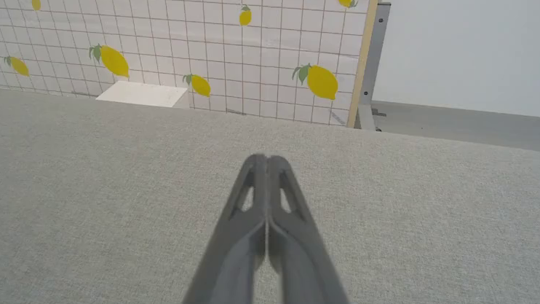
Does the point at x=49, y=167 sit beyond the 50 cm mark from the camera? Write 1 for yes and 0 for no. 0
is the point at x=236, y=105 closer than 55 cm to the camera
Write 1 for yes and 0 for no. 0
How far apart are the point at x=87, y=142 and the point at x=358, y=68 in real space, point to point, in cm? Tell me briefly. The distance separating the point at x=87, y=142 and the point at x=358, y=68 is roughly 67.2 cm.
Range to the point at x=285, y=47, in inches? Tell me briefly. The point at x=285, y=47 sits 34.8 in from the camera.
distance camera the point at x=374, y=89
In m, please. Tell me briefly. Relative to the camera, the point at x=374, y=89 sits at a depth of 1.082 m.
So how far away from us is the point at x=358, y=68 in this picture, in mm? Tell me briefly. The z-distance from the camera to the point at x=358, y=68 is 880 mm.
